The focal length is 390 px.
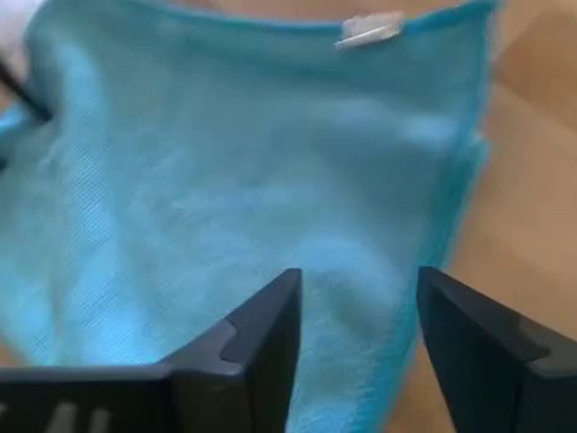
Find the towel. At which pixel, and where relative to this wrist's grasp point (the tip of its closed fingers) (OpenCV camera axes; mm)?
(225, 181), offset (-49, -35, 70)

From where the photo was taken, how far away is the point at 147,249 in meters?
0.18

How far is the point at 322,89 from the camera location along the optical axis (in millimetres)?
166

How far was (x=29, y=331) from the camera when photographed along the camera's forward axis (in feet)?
0.66

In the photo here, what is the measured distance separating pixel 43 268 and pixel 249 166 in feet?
0.41

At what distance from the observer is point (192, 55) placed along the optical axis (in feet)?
0.67

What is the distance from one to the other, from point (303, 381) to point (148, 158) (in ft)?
0.44

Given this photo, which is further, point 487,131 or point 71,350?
point 71,350

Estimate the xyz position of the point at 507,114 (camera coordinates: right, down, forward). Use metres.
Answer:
(0.079, -0.037, 0.134)

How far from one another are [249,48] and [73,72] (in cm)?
11.5

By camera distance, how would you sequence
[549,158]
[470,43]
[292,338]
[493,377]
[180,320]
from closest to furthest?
[493,377] < [292,338] < [549,158] < [470,43] < [180,320]

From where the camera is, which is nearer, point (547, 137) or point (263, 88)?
point (547, 137)

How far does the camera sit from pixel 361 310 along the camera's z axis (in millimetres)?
133

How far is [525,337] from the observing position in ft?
0.21

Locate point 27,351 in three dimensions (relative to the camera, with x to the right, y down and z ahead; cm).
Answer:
(-12.5, 6.5, 19.9)

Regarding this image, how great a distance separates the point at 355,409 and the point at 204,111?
0.15 m

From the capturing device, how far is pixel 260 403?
65 millimetres

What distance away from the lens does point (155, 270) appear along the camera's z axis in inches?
7.08
